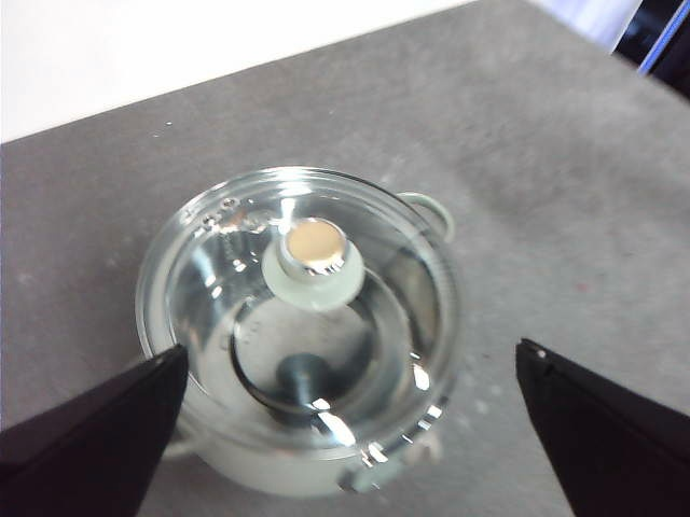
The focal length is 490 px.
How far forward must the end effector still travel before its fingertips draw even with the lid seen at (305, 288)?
0.182 meters.
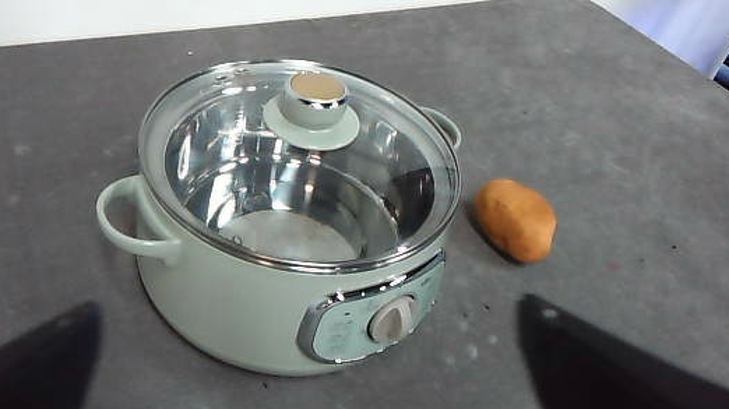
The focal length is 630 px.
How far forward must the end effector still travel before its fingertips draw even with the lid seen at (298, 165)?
0.433 meters.
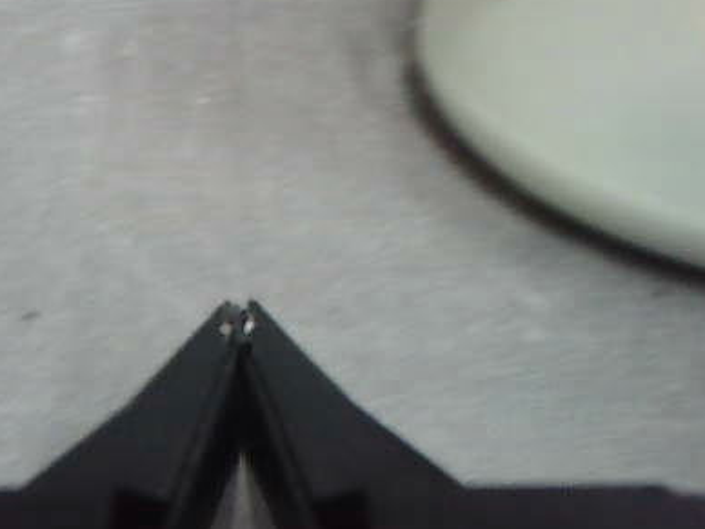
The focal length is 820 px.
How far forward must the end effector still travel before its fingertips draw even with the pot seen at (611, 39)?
0.140 meters.
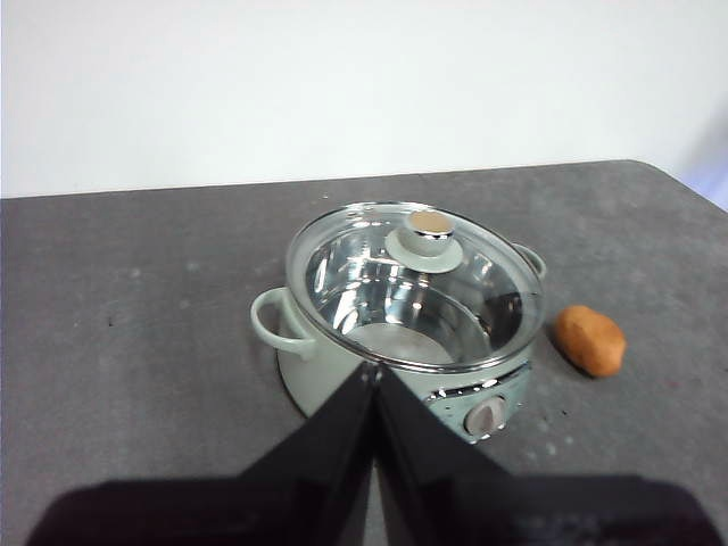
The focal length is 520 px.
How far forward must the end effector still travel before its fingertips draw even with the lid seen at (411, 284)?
0.420 meters.
